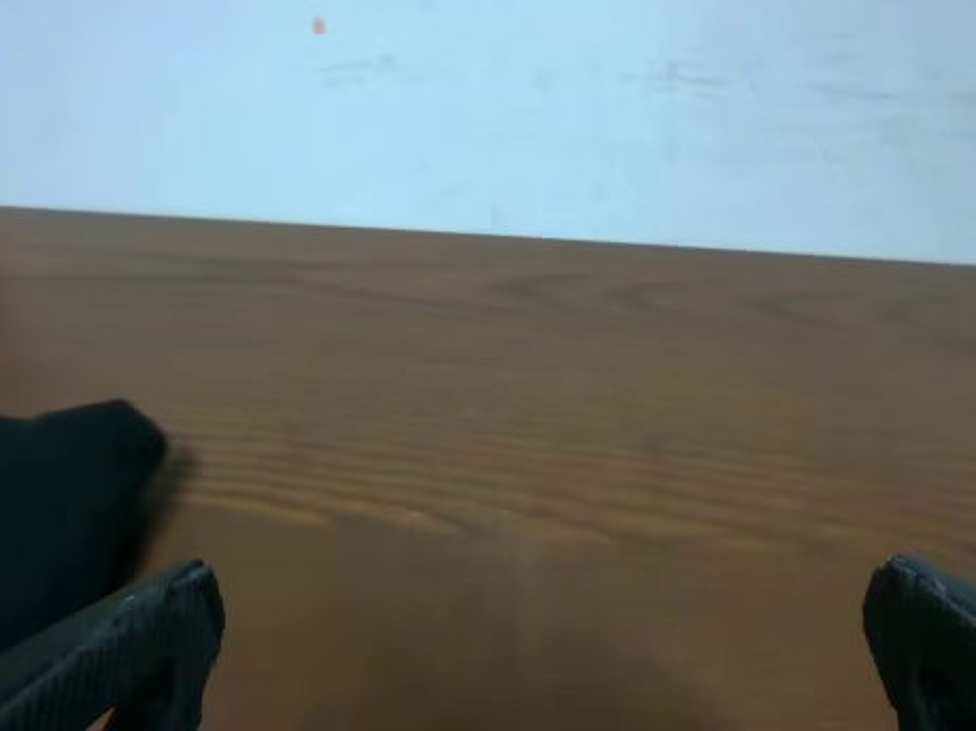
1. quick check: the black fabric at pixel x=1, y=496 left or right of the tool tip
Easy: left.
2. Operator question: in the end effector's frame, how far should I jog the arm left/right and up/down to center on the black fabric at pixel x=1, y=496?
It's 21.8cm to the left and 10.1cm down.
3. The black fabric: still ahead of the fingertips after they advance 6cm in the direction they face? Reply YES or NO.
YES
